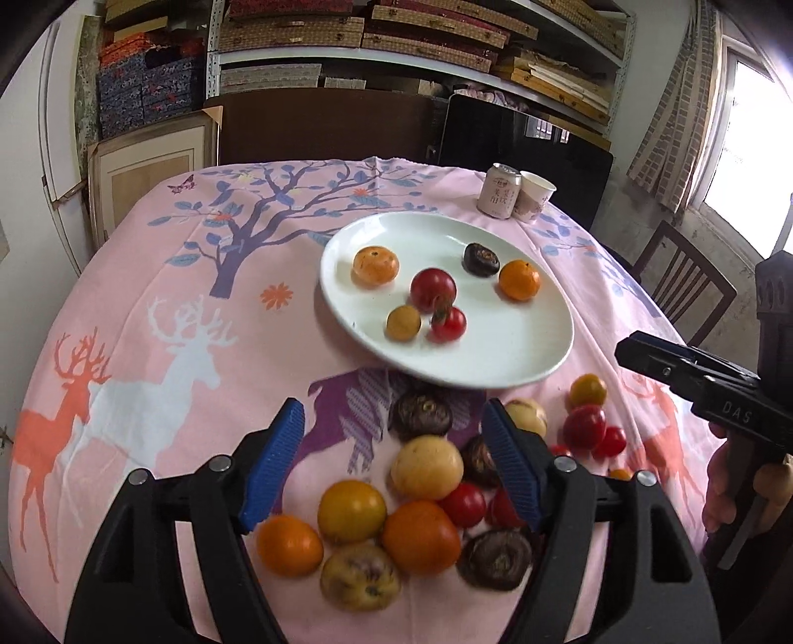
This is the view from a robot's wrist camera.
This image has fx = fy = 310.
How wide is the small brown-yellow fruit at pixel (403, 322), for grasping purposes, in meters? 0.028 m.
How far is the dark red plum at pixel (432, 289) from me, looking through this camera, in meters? 0.262 m.
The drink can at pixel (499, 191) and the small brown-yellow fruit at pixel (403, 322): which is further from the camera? The drink can.
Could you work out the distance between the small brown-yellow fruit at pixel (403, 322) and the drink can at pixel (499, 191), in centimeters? 36.2 cm.
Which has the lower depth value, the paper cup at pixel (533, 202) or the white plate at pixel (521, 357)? The white plate.
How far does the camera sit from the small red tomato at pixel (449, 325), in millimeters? 247 mm.
